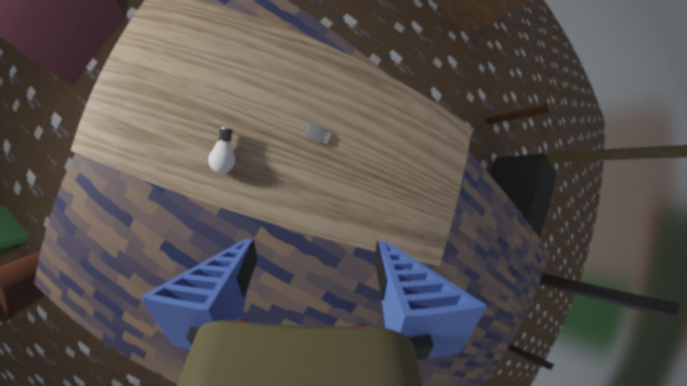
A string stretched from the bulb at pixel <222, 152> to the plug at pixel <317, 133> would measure 11.8 centimeters.
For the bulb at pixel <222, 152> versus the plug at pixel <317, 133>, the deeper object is the plug.
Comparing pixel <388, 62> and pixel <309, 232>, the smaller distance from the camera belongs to pixel <309, 232>.
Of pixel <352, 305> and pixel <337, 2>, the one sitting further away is pixel <337, 2>.
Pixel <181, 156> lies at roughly 26.9 centimeters from the camera.
